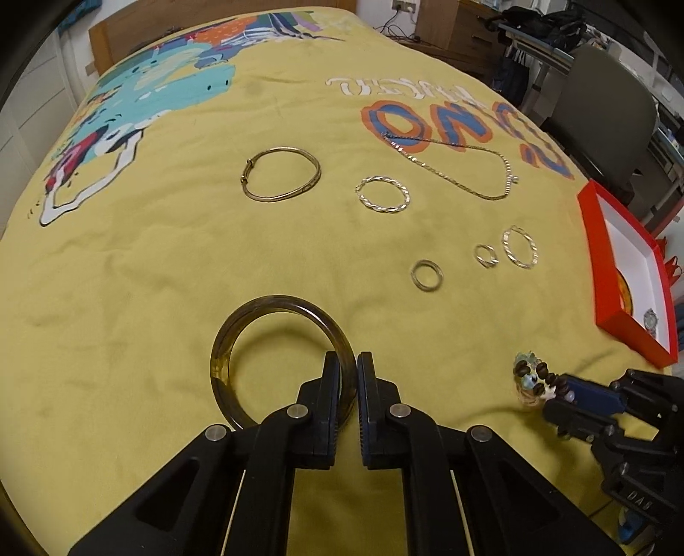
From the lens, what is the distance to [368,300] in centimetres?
15.4

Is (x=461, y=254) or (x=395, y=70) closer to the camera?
(x=461, y=254)

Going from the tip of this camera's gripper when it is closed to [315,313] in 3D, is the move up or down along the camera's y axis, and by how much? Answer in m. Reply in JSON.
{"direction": "up", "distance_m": 0.025}

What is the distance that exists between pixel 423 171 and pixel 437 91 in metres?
0.271

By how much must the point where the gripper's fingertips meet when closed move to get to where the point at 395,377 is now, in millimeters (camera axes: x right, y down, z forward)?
(26, 11, 6)

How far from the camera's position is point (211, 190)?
7.37 inches

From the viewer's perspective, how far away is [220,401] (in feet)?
0.381

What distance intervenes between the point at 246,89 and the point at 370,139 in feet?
0.812

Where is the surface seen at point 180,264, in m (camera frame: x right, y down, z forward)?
(-0.117, -0.019, 0.157)

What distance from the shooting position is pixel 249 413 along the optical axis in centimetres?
12.3

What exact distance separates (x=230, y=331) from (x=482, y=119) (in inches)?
15.60

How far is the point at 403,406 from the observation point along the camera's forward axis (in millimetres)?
79

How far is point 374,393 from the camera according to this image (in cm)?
8.8

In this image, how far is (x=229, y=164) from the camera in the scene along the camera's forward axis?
0.202 meters

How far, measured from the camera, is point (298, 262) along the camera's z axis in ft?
0.531

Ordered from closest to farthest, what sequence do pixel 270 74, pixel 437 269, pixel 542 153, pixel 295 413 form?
pixel 295 413 < pixel 437 269 < pixel 542 153 < pixel 270 74

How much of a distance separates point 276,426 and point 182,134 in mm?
328

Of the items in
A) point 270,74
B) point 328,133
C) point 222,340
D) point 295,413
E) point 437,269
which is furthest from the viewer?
point 270,74

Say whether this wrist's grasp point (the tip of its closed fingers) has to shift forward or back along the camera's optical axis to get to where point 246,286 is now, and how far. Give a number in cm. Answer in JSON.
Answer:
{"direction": "forward", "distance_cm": 2.3}

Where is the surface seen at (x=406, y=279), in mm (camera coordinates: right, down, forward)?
(37, -8, 162)

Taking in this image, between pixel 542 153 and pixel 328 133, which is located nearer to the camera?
pixel 328 133

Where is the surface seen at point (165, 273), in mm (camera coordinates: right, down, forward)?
(-128, -13, 153)

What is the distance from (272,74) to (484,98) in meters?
0.403

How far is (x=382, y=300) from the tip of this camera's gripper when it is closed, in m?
0.044

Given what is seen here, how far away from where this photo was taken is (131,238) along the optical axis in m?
0.163

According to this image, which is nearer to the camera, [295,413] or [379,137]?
[295,413]

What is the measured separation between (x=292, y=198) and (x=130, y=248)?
0.471 feet
